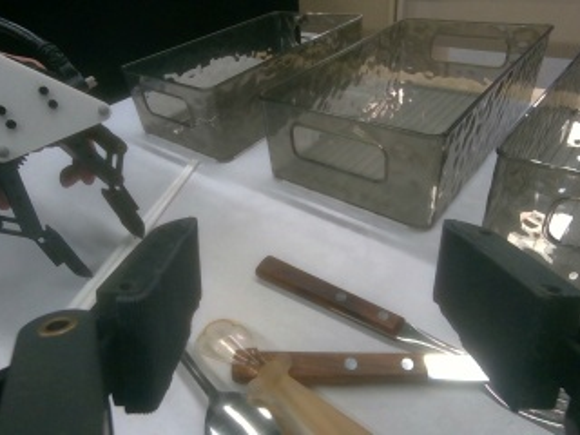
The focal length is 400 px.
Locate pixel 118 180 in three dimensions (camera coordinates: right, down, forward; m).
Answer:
(-0.121, -0.026, 0.275)

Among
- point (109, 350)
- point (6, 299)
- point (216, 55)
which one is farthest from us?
point (216, 55)

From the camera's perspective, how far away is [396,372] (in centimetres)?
19.2

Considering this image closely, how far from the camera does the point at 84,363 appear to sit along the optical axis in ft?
0.188

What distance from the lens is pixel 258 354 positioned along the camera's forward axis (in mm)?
204

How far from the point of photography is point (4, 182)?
0.230 meters

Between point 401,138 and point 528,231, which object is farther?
point 401,138

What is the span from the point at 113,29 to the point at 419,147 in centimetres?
78.3

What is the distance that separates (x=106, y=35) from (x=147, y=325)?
88.8 cm

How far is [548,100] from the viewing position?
0.278 meters

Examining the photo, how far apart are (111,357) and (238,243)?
0.227 m

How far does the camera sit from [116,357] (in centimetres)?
6.9

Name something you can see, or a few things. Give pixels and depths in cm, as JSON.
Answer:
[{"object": "pale spoon", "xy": [289, 396], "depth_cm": 18.2}, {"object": "white chopsticks", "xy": [171, 194], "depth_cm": 35.5}]

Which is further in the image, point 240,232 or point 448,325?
point 240,232

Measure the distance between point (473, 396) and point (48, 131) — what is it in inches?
10.68

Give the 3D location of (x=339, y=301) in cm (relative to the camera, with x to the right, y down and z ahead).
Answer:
(2.9, 4.9, 23.1)

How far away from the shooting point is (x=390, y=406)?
0.623 feet

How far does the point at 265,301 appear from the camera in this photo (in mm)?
249
